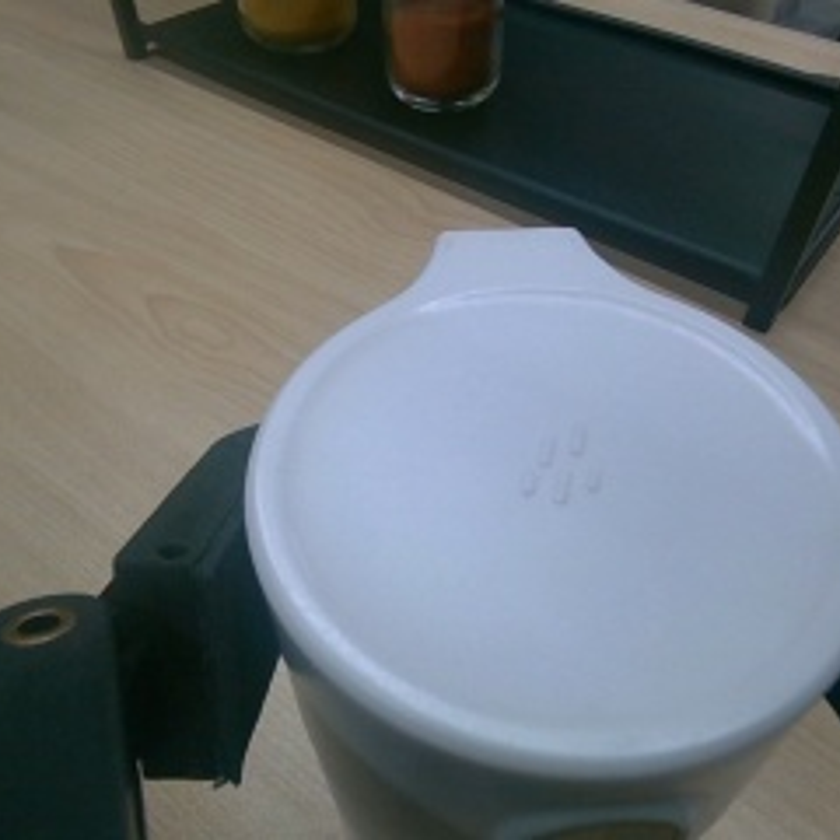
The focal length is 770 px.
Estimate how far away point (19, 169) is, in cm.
36.5
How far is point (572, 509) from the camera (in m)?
0.07
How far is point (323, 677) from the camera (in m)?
0.07
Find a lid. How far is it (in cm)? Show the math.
Position in the image: (561, 509)
Edge pixels: (301, 370), (827, 684)
Size in pixels = √((827 - 301)² + (684 - 370)²) = 613 px
Physical size ≈ 6.0 cm
Distance from the camera = focal length × physical size / size in pixels = 770 × 6.0 / 613 = 7.5 cm
